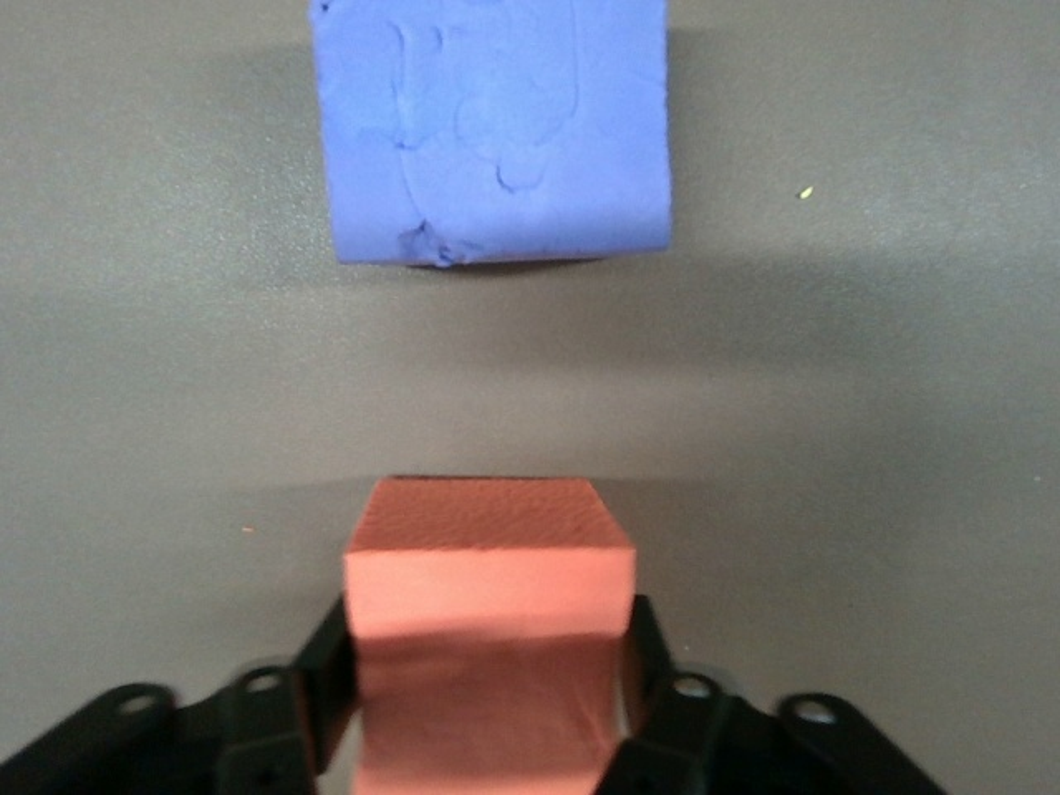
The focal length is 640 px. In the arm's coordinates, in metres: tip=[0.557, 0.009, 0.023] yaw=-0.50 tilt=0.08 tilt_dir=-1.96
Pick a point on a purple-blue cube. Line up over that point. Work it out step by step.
Purple-blue cube: pixel (499, 125)
Going straight down, the gripper lands at: (494, 647)
Error right in the picture ≈ 0.005 m
Error up in the picture ≈ 0.118 m
Picture right, in the arm's axes = (cos(yaw), sin(yaw)) = (cos(-0.50), sin(-0.50)) = (0.878, -0.479)
Picture up, in the arm's axes = (-sin(yaw), cos(yaw)) = (0.479, 0.878)
Move = error right * picture right + error up * picture up = 0.005 * (0.878, -0.479) + 0.118 * (0.479, 0.878) = (0.061, 0.101) m
Target = tip + move = (0.557, 0.009) + (0.061, 0.101) = (0.618, 0.110) m
Distance to move = sqrt(0.061^2 + 0.101^2) = 0.118 m
Lined up before moving (within 0.02 m)? 0.118 >= 0.02, so no
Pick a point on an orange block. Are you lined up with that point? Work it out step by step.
Orange block: pixel (489, 572)
Going straight down, the gripper lands at: (494, 647)
Error right in the picture ≈ 0.001 m
Error up in the picture ≈ 0.031 m
Picture right, in the arm's axes = (cos(yaw), sin(yaw)) = (cos(-0.50), sin(-0.50)) = (0.878, -0.479)
Picture up, in the arm's axes = (-sin(yaw), cos(yaw)) = (0.479, 0.878)
Move = error right * picture right + error up * picture up = 0.001 * (0.878, -0.479) + 0.031 * (0.479, 0.878) = (0.016, 0.027) m
Target = tip + move = (0.557, 0.009) + (0.016, 0.027) = (0.573, 0.036) m
Distance to move = sqrt(0.016^2 + 0.027^2) = 0.031 m
Lined up (within 0.02 m)? 0.031 >= 0.02, so no
